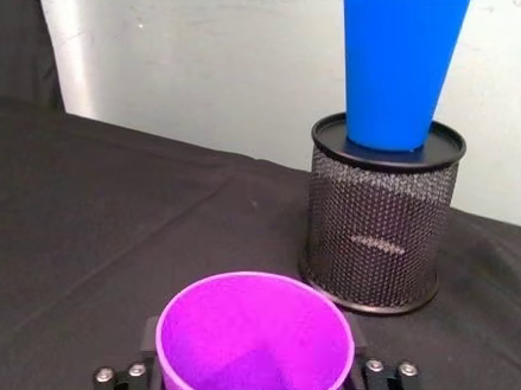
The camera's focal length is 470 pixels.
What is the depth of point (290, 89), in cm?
75.7
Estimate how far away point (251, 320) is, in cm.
16.2
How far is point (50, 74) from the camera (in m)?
0.921
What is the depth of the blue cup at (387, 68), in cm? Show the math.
Physical size ≈ 5.1 cm
Opposite edges: (344, 68), (448, 68)
Size in the image = 448 − 344 = 104 px
Depth = focal length × physical size / size in the image = 470 × 5.1 / 104 = 23.0 cm
